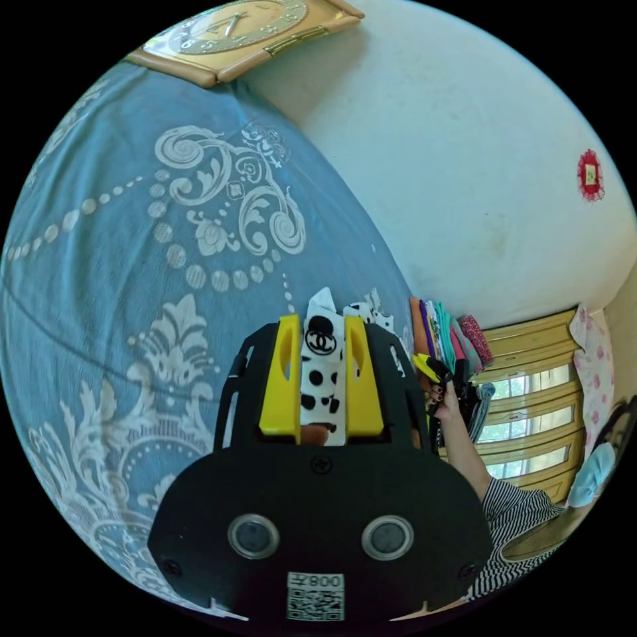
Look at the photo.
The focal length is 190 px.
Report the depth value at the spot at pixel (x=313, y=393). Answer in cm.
22.2 centimetres
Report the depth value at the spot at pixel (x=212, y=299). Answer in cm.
16.2 centimetres
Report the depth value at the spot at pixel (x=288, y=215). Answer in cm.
26.9 centimetres
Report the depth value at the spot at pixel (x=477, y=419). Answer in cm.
90.0 centimetres
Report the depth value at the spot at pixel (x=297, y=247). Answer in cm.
27.5 centimetres
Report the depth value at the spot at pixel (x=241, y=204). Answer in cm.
19.9 centimetres
